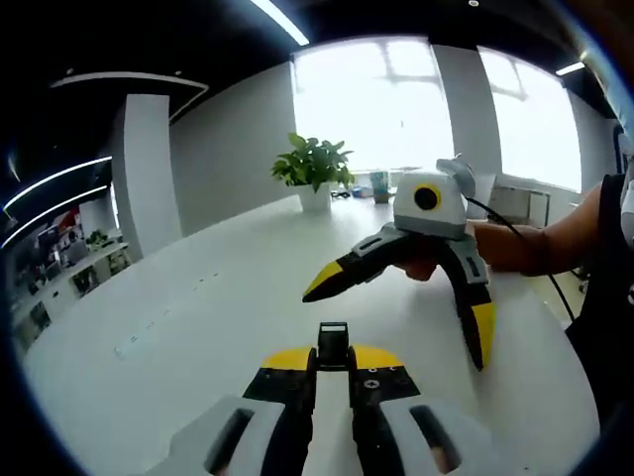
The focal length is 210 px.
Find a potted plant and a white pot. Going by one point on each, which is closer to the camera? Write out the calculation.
Potted plant: pixel (315, 164), depth ≈ 80.7 cm
White pot: pixel (313, 202), depth ≈ 90.8 cm
Compare the depths: 80.7 < 90.8
Closer to the camera: potted plant
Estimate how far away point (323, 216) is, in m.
0.802
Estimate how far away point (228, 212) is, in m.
2.733
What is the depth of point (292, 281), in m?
0.354
